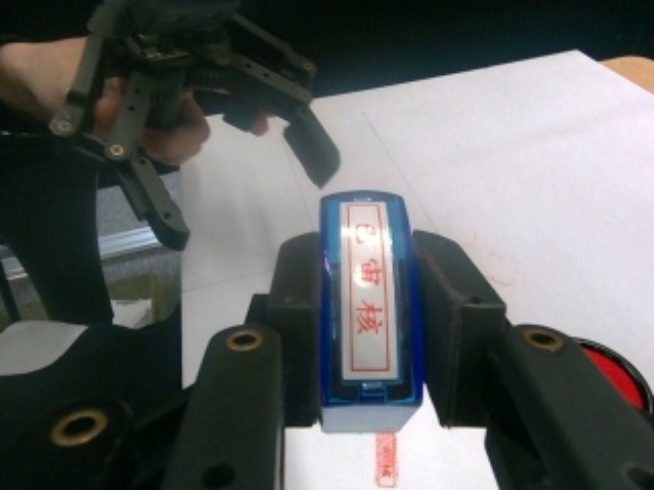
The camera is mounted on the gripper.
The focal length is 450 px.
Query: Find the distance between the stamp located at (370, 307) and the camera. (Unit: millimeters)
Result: Depth: 86 mm.
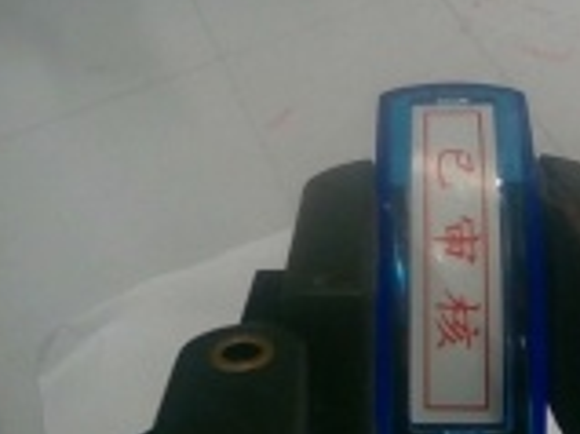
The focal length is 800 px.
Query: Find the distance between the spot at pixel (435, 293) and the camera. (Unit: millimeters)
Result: Depth: 88 mm.
